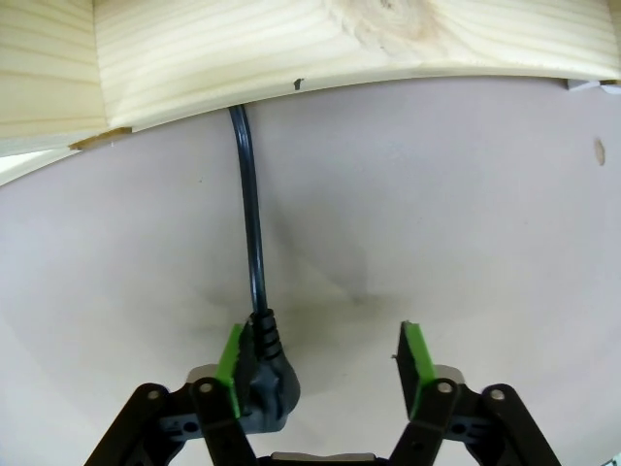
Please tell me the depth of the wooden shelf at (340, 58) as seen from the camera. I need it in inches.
3.1 inches

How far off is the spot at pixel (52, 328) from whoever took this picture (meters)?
0.179 meters

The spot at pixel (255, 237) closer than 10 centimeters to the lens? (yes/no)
no

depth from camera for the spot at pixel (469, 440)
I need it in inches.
3.5 inches

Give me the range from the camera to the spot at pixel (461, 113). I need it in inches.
5.9 inches

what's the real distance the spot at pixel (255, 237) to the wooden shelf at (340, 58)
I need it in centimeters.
9.6 centimeters

